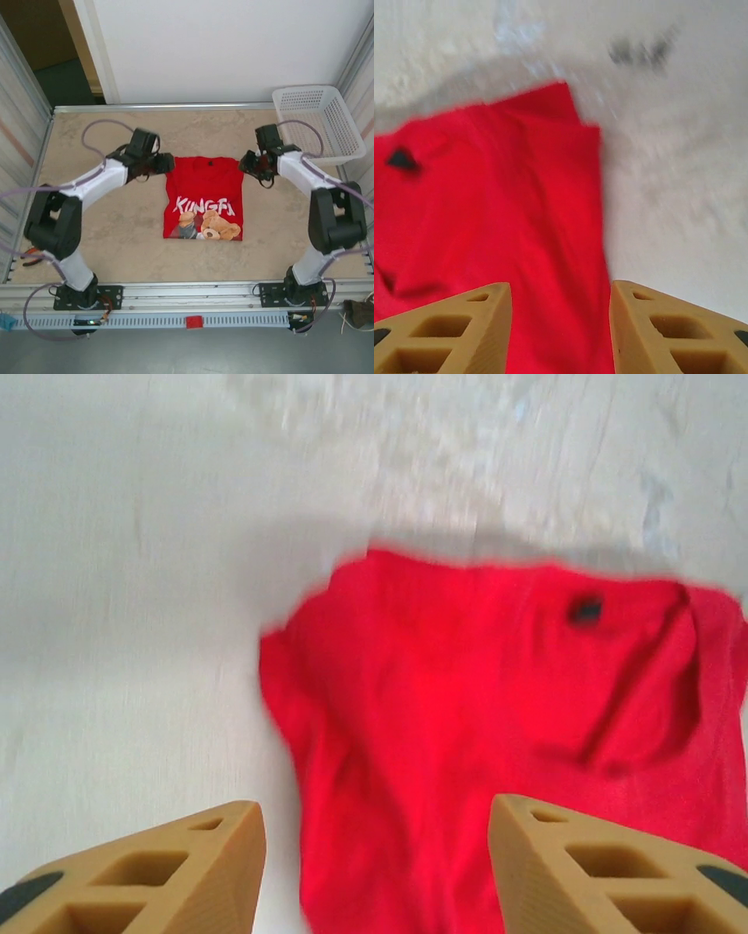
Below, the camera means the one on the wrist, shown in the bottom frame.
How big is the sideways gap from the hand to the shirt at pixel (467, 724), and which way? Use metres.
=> Right 0.042 metres.
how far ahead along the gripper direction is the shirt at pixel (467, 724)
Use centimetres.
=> 9.9 centimetres.
